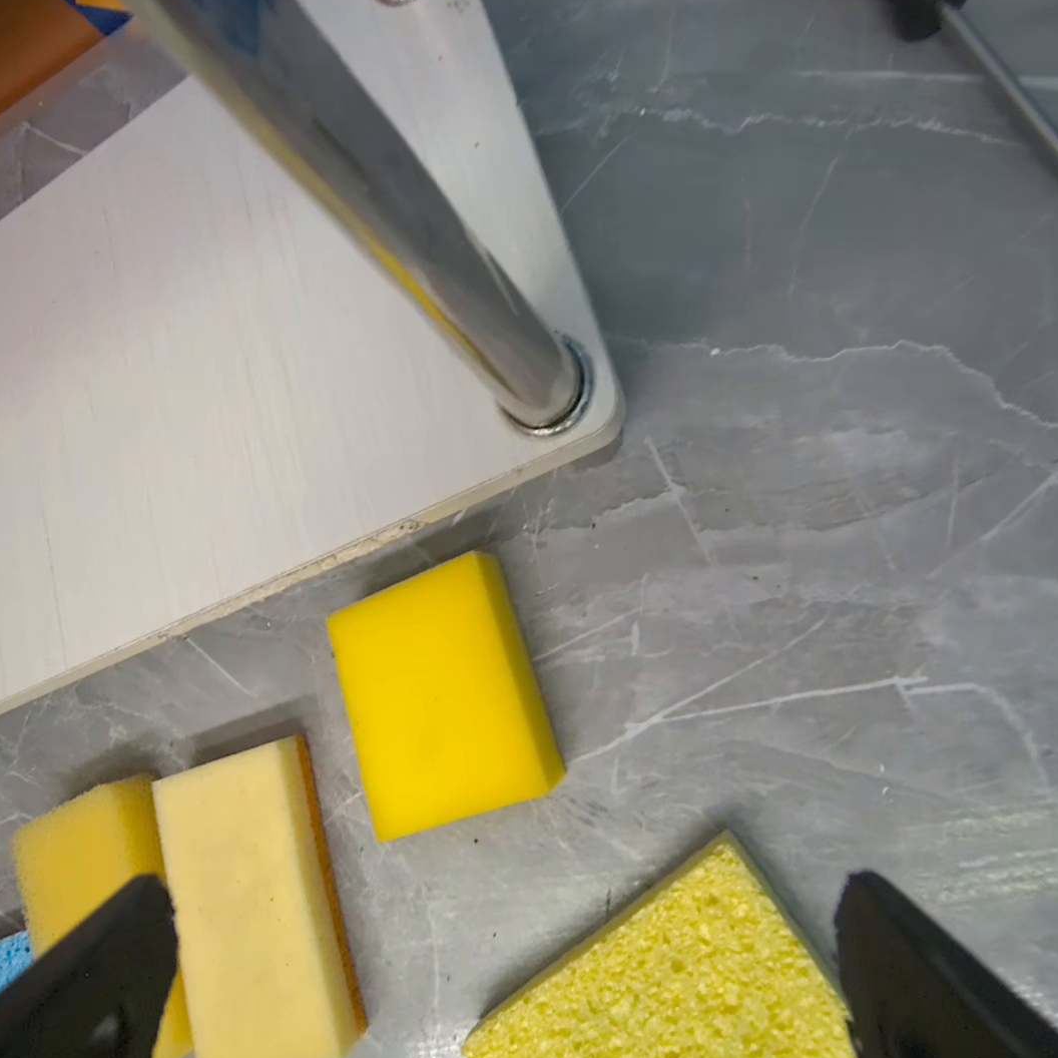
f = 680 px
A mislabeled point sits on the yellow sponge at pixel 435,664 although it was supposed to mark the pale sponge at pixel 254,895. Is the mistake an offset to the right or left?
(A) right
(B) left
Answer:
A
If the yellow sponge at pixel 435,664 were spun around to face directly away from the pale sponge at pixel 254,895, which side of the picture would it be facing, left or right?
(A) left
(B) right
Answer:
B
After a quarter turn clockwise of the image, which of the yellow sponge at pixel 435,664 or the pale sponge at pixel 254,895 lies closer to the left edge?
(A) the pale sponge
(B) the yellow sponge
Answer:
A
